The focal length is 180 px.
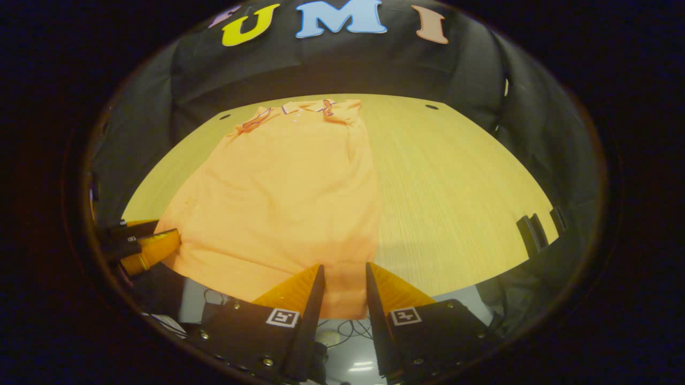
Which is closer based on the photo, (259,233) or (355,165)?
(259,233)

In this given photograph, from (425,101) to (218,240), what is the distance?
83.9 cm

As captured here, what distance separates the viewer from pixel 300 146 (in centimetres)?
27.0

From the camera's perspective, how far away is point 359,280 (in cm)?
12.8

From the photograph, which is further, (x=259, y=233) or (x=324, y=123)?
(x=324, y=123)

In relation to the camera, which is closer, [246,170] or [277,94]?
[246,170]

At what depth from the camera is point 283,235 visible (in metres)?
0.155

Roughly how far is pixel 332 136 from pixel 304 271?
0.838ft

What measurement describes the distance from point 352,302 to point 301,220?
0.336ft

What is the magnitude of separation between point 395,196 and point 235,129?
0.381m

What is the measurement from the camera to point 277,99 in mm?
594

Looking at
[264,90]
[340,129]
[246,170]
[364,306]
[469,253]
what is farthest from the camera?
[264,90]

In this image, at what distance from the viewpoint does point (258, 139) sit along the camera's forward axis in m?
0.292

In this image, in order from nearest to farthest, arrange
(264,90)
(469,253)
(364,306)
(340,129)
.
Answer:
(364,306)
(469,253)
(340,129)
(264,90)

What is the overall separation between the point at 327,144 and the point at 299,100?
448 millimetres

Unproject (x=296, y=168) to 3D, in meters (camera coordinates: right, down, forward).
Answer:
(-0.064, -0.044, 0.226)

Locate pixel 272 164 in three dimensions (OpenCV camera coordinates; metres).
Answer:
(-0.104, -0.053, 0.232)

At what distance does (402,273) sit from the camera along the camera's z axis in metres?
0.130

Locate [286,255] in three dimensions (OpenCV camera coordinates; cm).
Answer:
(-5.2, 6.1, 14.3)

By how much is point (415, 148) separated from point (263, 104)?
2.088 ft

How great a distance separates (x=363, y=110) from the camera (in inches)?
16.56

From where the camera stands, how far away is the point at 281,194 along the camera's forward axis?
192 millimetres

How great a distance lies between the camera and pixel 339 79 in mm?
541
